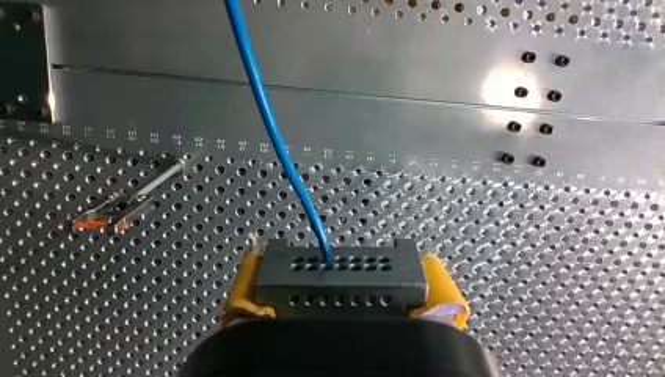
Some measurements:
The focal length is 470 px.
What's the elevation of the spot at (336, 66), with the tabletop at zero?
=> 0.0 centimeters
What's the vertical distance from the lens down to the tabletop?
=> 43.3 centimeters
